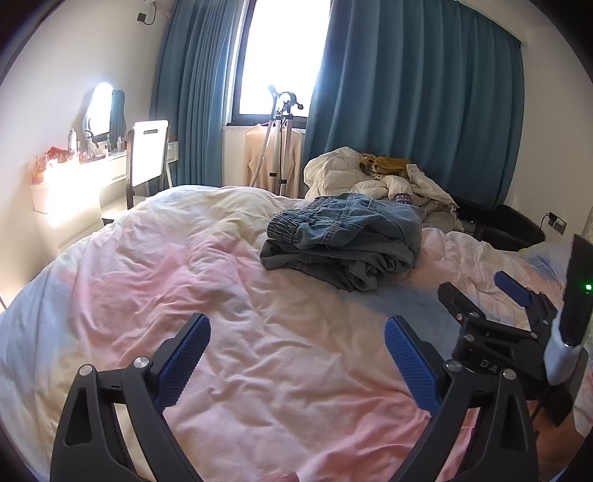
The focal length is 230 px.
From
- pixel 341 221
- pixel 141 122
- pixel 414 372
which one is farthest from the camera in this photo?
pixel 141 122

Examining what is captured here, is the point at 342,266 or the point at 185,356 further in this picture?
the point at 342,266

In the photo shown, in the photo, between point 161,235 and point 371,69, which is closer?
point 161,235

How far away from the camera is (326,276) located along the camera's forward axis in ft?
1.34

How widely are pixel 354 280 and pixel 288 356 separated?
0.19m

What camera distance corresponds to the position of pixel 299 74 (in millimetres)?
1322

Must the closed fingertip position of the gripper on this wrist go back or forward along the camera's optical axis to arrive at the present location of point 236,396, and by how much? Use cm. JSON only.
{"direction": "forward", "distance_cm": 6.9}

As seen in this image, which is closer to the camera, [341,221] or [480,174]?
[341,221]

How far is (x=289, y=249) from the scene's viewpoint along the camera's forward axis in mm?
415

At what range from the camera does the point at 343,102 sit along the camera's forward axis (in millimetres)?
1243

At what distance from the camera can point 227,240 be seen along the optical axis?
0.43m

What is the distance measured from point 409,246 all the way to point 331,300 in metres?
0.21

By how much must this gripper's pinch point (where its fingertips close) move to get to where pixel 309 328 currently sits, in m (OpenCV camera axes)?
(0.019, 0.068, 0.170)

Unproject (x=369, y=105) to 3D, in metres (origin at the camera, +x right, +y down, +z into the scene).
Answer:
(0.490, -0.985, 1.227)

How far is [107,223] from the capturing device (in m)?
0.99

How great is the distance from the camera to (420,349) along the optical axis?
79 mm

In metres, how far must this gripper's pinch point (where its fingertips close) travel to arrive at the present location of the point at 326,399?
0.15

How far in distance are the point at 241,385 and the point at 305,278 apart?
225 millimetres

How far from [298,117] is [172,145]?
3.192ft

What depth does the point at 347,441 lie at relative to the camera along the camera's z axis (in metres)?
0.17

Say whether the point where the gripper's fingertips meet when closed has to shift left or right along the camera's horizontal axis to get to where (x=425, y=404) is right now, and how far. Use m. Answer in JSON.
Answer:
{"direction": "right", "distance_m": 0.049}

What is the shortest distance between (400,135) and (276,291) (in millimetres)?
1494

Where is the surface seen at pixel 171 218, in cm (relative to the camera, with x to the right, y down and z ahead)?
(-29.0, -8.3, 47.2)

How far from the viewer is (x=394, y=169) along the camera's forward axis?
1.07 meters

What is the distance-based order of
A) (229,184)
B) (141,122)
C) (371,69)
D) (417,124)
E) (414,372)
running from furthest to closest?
(229,184)
(417,124)
(371,69)
(141,122)
(414,372)

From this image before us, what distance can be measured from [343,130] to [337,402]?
154.3cm

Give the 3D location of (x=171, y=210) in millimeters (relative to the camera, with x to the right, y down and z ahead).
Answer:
(-307, -107, 495)
